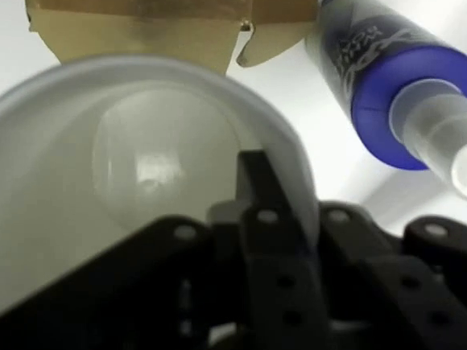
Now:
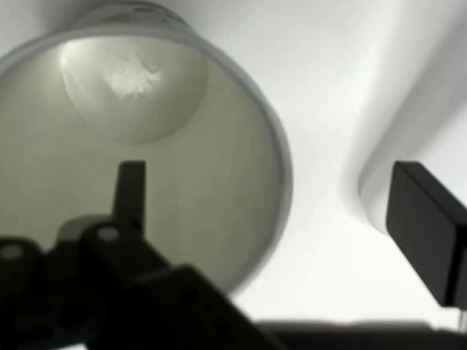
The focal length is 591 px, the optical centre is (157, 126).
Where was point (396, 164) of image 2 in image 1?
moved
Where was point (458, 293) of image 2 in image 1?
on the gripper
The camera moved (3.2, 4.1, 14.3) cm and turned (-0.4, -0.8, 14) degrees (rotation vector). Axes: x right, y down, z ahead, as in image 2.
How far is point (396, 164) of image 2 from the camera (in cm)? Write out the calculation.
In image 1: it moved, so can't triangulate
Estimated depth ≈ 15.9 cm
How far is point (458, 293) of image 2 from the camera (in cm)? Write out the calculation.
In image 1: it moves with the camera, so can't triangulate
Estimated depth ≈ 13.1 cm
